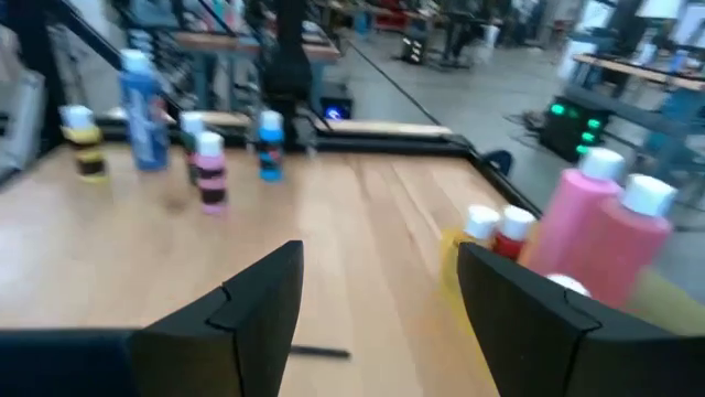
> Compute the depth of the surface at [631, 103] in camera coordinates. Give it in feet. Return JSON.
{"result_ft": 10.9}
> Who's farther from the camera here, the surface at [559, 152] or the surface at [336, 218]? Return JSON.
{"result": "surface at [559, 152]"}
> What's the z-distance of the surface at [604, 94] from the camera (feet)? Return JSON.
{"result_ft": 11.4}
> Distance between the surface at [631, 103] and the surface at [336, 218] please
Give it in feet. Return JSON.
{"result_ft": 13.1}
> What distance is the surface at [689, 242] from the camera at (feet)? Return JSON.
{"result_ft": 7.2}
> From the camera, how far is the surface at [541, 47] (feet)? Return JSON.
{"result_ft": 18.6}
> What is the depth value of the surface at [348, 35] (feet)? Return JSON.
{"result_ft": 19.9}
